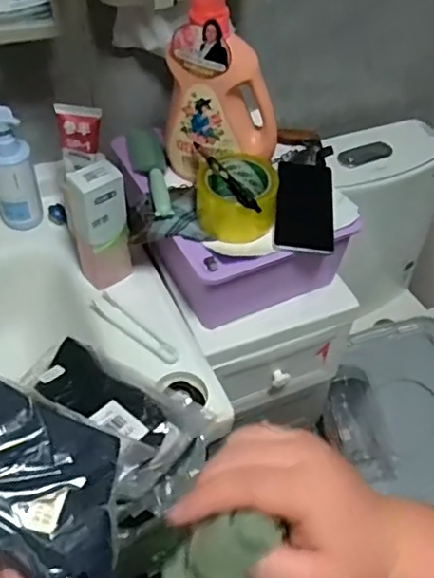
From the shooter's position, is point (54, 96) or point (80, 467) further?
point (54, 96)

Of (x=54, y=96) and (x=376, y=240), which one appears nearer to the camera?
(x=54, y=96)

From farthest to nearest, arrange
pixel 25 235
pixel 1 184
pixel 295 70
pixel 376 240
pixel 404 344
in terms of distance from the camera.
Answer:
pixel 376 240, pixel 404 344, pixel 295 70, pixel 25 235, pixel 1 184

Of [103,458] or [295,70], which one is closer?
[103,458]

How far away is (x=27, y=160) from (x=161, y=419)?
0.45 m

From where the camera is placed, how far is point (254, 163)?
757mm

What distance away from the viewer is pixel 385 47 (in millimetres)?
1110

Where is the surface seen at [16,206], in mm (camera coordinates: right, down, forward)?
(-285, -117, 869)

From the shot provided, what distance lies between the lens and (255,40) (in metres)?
0.94

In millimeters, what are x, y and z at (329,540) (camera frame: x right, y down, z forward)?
(54, 122, 287)

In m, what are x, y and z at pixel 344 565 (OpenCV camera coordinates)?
(0.062, 0.136, 0.290)

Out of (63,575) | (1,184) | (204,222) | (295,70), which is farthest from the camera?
(295,70)

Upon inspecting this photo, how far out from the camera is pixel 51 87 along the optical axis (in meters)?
0.88

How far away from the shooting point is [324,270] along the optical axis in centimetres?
82.3

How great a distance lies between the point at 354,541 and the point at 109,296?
562mm

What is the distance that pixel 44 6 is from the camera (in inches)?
27.31

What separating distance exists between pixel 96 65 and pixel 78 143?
0.14m

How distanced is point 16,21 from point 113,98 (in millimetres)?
222

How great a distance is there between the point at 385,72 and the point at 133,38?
1.791 feet

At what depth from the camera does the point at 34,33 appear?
71.1cm

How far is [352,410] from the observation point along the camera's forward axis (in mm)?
1041

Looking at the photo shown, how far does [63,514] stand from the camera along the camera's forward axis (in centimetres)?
30.5

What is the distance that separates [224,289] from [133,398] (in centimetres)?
22.0
